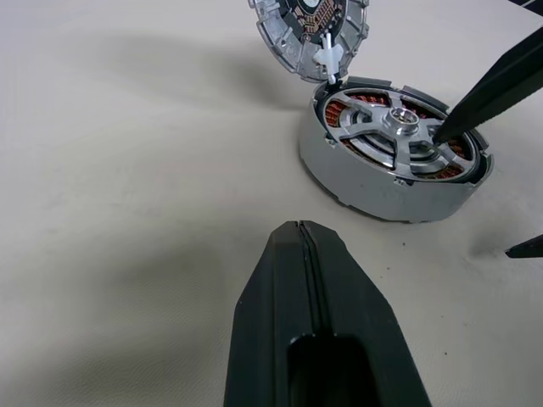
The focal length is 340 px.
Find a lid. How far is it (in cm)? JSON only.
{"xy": [314, 36], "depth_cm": 18.2}
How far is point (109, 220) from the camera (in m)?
0.133
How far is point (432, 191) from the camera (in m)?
0.148
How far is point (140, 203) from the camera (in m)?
0.142
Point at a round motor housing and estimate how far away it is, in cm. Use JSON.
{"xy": [368, 148], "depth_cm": 16.0}
